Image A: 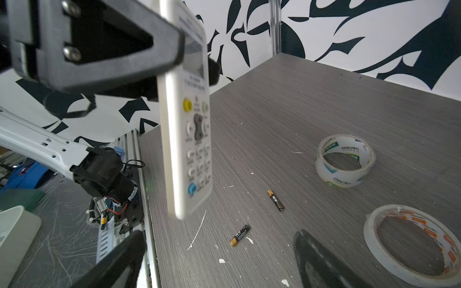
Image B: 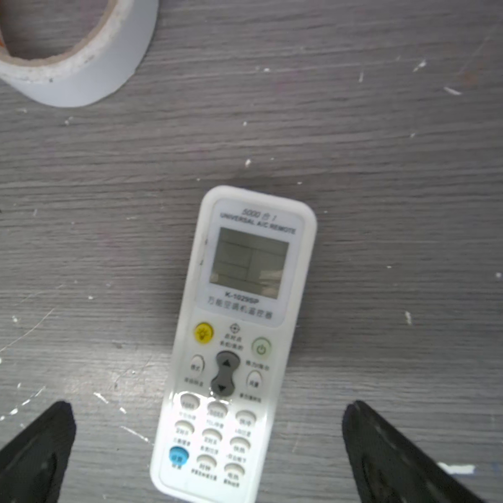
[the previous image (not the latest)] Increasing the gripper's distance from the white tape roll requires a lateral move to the left.
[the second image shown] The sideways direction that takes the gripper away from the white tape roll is right.
